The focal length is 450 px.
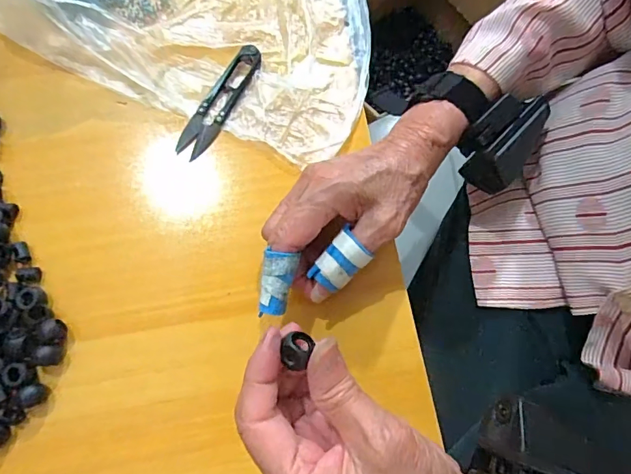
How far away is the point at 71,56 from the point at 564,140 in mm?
367

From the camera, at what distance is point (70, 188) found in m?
0.321

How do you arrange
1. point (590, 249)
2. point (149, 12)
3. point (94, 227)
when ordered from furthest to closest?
1. point (149, 12)
2. point (94, 227)
3. point (590, 249)

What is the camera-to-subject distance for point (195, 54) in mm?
348

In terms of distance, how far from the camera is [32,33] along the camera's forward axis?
1.141 ft

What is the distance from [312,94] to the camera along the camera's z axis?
0.345 meters

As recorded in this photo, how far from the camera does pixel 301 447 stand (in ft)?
0.647

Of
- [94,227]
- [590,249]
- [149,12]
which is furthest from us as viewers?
[149,12]

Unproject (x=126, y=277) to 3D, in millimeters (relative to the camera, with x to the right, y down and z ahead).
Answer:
(-130, 28, 307)

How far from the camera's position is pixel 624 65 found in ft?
0.952

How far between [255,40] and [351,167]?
0.164 m

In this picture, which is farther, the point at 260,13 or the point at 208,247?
the point at 260,13

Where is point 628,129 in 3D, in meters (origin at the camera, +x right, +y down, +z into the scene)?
(0.191, -0.065, 0.272)

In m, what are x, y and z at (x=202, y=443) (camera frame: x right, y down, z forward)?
(-0.071, 0.131, 0.283)

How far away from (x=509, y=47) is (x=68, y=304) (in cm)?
33.7

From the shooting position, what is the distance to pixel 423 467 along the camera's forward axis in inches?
7.51

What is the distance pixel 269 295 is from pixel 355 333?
7.5 centimetres

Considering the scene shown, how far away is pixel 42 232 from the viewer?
1.030 feet

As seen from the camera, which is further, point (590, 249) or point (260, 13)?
point (260, 13)

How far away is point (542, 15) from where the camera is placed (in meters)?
0.282

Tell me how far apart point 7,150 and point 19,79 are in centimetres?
5.9

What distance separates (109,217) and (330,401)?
21.0 cm
